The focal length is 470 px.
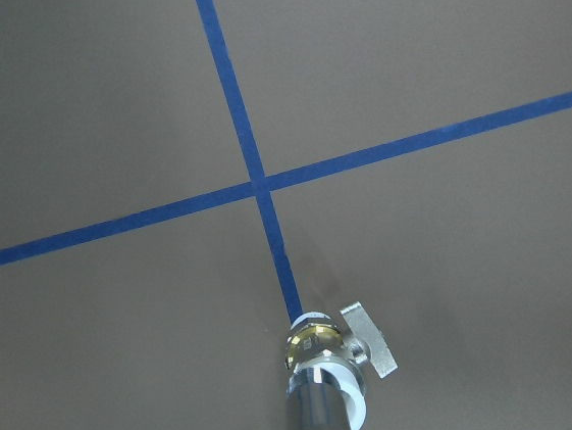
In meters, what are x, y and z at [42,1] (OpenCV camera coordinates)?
(-0.151, -0.132, 0.287)

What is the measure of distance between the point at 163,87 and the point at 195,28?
4.2cm

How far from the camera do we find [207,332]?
1.056ft

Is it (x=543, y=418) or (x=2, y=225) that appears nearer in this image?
(x=2, y=225)

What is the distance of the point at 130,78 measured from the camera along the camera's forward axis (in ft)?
0.969

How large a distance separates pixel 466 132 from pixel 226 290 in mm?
189

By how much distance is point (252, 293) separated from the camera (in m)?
0.319

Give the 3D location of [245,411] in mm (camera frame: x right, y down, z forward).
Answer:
(-29, 137, 331)

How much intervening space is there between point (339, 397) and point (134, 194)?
0.619ft

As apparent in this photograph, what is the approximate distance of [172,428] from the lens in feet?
1.087

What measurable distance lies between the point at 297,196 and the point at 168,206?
8.5 centimetres

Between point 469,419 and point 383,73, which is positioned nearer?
point 383,73

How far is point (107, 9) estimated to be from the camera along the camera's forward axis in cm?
28.9

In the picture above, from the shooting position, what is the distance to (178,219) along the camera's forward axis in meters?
0.310

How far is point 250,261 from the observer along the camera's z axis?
0.315 metres

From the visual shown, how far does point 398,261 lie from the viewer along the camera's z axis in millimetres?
318

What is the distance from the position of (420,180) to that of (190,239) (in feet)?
0.515

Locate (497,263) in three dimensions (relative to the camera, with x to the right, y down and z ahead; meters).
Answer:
(0.142, 0.032, 0.321)

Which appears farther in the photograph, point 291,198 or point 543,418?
point 543,418

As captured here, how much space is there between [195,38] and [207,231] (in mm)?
123

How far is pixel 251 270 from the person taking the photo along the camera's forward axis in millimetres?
316
